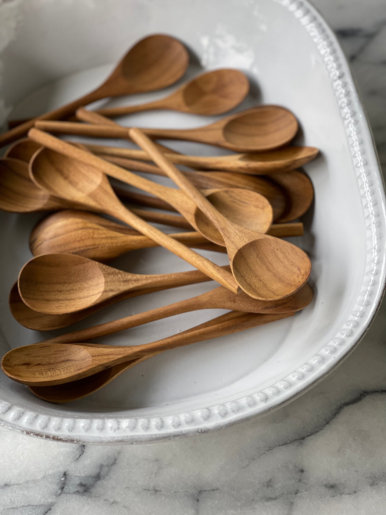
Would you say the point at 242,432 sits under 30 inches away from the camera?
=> Yes
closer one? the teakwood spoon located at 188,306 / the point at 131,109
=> The teakwood spoon located at 188,306
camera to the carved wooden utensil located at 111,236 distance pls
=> 17.4 inches
